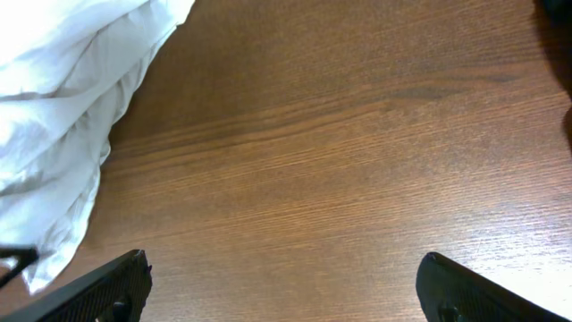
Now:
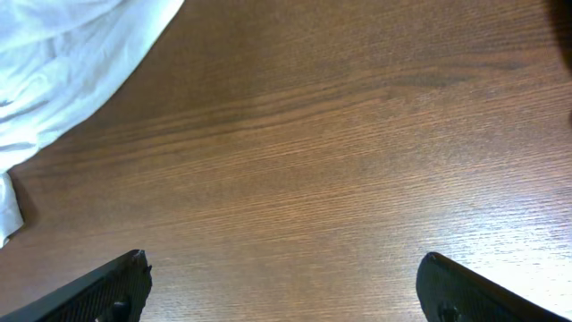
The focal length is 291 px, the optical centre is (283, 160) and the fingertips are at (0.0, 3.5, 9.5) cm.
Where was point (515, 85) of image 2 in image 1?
[508, 96]
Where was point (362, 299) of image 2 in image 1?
[367, 305]
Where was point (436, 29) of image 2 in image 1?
[431, 45]
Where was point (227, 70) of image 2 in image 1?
[234, 86]
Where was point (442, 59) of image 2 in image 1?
[438, 73]
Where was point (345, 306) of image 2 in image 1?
[350, 313]
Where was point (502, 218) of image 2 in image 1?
[502, 224]
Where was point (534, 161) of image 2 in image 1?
[530, 168]
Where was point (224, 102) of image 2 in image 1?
[232, 116]
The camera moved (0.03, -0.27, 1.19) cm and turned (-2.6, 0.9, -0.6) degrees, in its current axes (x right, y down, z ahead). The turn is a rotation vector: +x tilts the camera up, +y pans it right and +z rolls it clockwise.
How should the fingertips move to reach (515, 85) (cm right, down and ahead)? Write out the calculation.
Same point in image 1: (508, 96)
Lens distortion: small
Corrected for the turn = (508, 96) rotated by (2.6, -0.9, 0.6) degrees = (504, 85)
Disparity in x = 504 - 515 = -11 px
Pixels from centre = 504 - 283 = 221 px
Depth = (focal length * move right - pixels from centre * move ahead) / disparity = (291 * 0.03 - 221 * 1.19) / (-11) = (8.73 - 262.99) / (-11) = -254.26 / (-11) = 23.1 cm
Right of the camera ~ 18.7 cm
Down from the camera ~ -6.0 cm
From the fingertips = (right, down, depth) - fingertips = (18.7, -6.0, 23.1) - (0.0, 3.5, 9.5) = (18.7, -9.5, 13.6) cm
Would the fingertips close on that exact spot? no
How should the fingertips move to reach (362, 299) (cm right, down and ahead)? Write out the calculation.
Same point in image 1: (367, 305)
Lens distortion: small, but there's too little parallax to triangulate reliably
Depth ~ 25.5 cm
Right of the camera = (x - centre x) * depth / focal length = (362 - 283) * 25.5 / 291 = 6.9 cm
Down from the camera = (y - centre y) * depth / focal length = (299 - 160) * 25.5 / 291 = 12.2 cm
From the fingertips = (right, down, depth) - fingertips = (6.9, 12.2, 25.5) - (0.0, 3.5, 9.5) = (6.9, 8.7, 16.0) cm
Would the fingertips close on that exact spot? no
